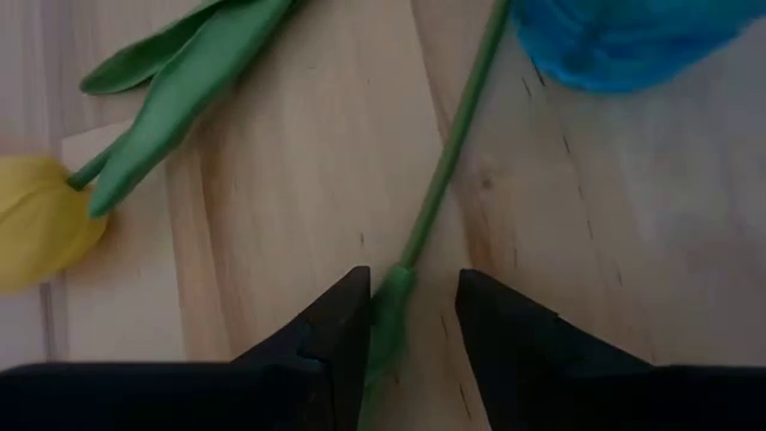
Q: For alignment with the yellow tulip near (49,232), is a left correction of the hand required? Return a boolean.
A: true
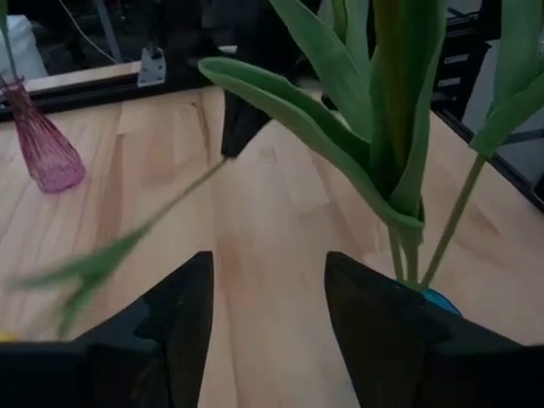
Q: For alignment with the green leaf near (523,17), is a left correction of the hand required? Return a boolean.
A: false
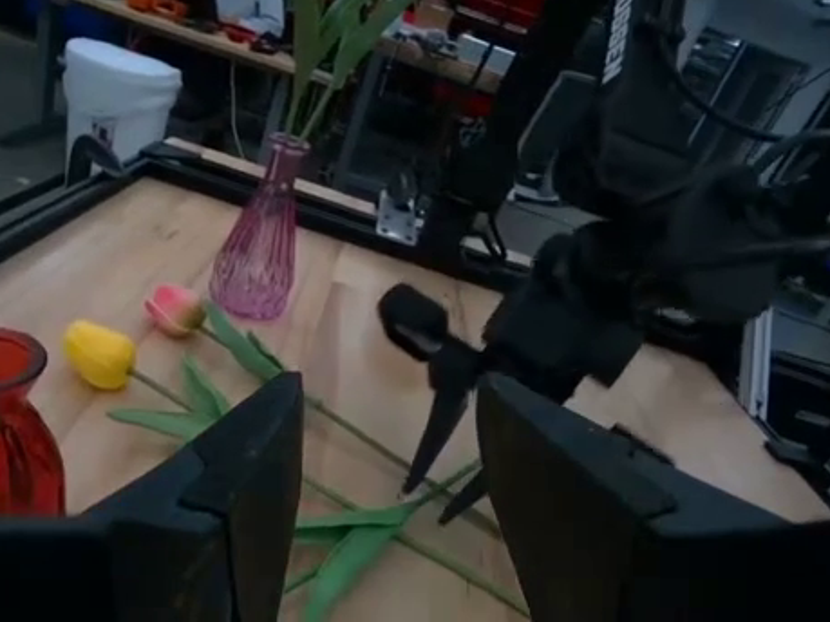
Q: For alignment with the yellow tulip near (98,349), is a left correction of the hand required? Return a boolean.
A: true
